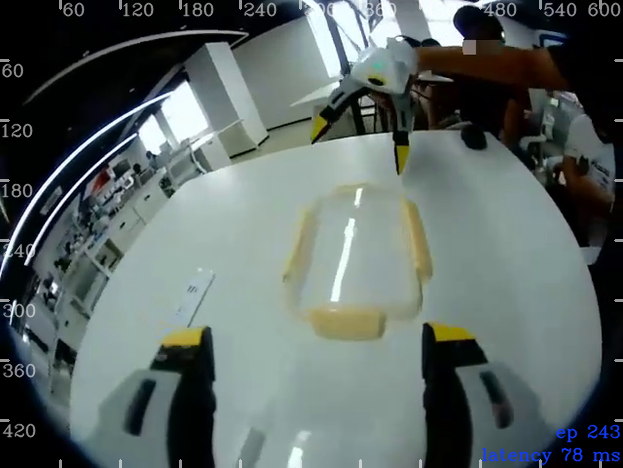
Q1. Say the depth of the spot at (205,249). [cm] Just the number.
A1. 34.4

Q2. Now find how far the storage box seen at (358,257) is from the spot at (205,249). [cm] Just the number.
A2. 27.7

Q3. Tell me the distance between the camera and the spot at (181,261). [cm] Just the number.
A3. 34.5

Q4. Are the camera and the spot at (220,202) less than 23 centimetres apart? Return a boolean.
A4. False

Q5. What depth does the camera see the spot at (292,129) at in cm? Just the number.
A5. 405.0

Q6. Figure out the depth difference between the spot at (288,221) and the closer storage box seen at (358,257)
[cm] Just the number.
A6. 9.2

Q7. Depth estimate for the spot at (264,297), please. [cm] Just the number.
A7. 23.0

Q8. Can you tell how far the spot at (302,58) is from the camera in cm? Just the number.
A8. 322.2

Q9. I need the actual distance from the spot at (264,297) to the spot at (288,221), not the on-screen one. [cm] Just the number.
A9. 13.4

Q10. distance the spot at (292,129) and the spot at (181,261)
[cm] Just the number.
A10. 437.6

